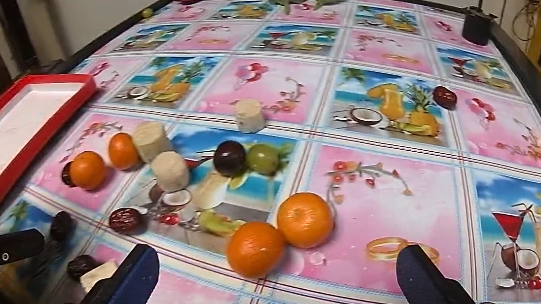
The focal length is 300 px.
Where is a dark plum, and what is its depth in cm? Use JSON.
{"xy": [229, 158], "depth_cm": 24.4}
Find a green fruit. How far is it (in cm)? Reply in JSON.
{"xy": [263, 158], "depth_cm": 24.4}
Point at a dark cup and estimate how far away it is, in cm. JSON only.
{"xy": [478, 26], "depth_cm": 43.1}
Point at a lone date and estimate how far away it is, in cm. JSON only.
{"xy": [445, 96], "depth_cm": 30.0}
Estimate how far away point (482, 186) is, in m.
0.226
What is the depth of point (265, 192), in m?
0.242
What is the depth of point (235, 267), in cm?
17.5
